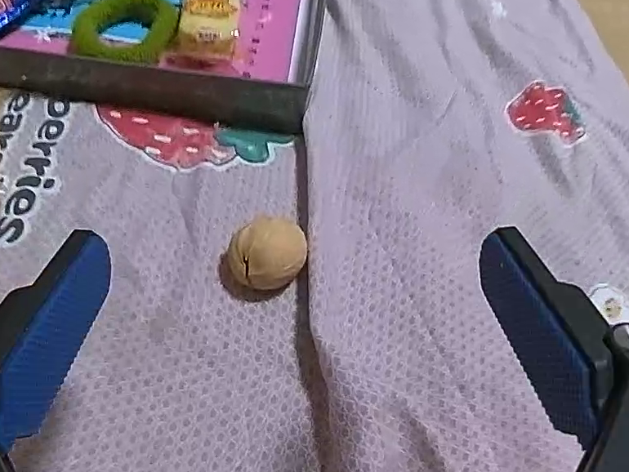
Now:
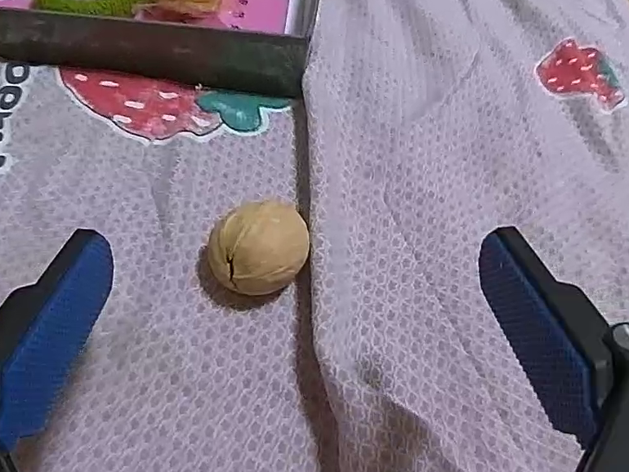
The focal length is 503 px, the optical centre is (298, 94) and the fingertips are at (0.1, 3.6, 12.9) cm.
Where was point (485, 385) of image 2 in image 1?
[447, 364]
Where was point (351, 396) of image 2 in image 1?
[338, 363]
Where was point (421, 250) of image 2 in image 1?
[397, 258]
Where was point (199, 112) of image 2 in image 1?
[217, 145]
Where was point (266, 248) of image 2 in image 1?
[274, 252]
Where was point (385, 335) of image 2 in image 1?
[366, 323]
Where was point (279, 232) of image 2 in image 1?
[283, 241]
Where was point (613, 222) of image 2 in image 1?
[564, 239]
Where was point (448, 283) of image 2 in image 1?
[418, 284]
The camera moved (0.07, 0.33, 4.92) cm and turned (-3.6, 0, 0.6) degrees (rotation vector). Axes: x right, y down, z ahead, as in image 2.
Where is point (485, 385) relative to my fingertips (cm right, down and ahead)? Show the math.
Same point in image 1: (447, 364)
Lens distortion: too large to triangulate
Depth ≈ 13.8 cm
Right of the camera ≈ 6.2 cm
Down from the camera ≈ 9.6 cm
From the fingertips = (right, down, depth) - fingertips = (6.2, 9.6, 13.8) - (0.1, 3.6, 12.9) = (6.1, 6.0, 0.9) cm
If I closed now, would that point be between the fingertips? no
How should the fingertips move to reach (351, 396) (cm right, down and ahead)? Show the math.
Same point in image 1: (338, 363)
Lens distortion: noticeable, but triangulation still works here
Without the rotation = (338, 363) rotated by (3.6, 0, -0.6) degrees = (339, 323)
Disparity in y = 323 - 396 = -73 px
Pixels from centre = 323 - 94 = 229 px
Depth = (focal length · move down - pixels from centre · move ahead) / disparity = (503 · 0.33 - 229 · 4.92) / (-73) = (165.99 - 1126.68) / (-73) = -960.69 / (-73) = 13.2 cm
Right of the camera ≈ 1.6 cm
Down from the camera ≈ 9.1 cm
From the fingertips = (right, down, depth) - fingertips = (1.6, 9.1, 13.2) - (0.1, 3.6, 12.9) = (1.5, 5.5, 0.3) cm
If I closed now, would that point be between the fingertips? no
